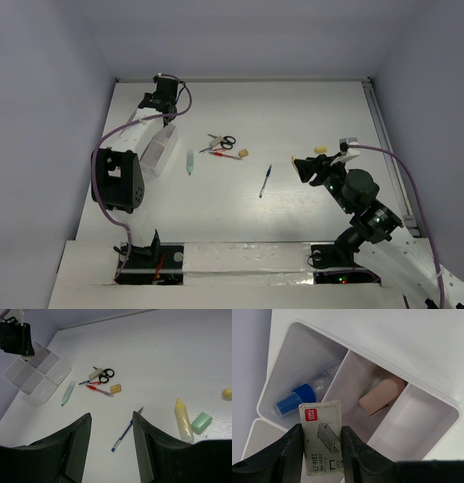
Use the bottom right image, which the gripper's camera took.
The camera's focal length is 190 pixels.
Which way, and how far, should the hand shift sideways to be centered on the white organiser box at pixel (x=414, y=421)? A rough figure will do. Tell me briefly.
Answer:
Estimate: 11 centimeters to the right.
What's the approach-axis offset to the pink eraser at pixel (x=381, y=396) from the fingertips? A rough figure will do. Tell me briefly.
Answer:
That'd be 6 centimeters.
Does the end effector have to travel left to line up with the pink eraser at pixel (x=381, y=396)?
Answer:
No
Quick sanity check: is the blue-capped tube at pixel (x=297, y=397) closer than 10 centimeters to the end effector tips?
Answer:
Yes
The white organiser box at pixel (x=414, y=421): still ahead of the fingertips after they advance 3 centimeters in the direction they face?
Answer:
Yes
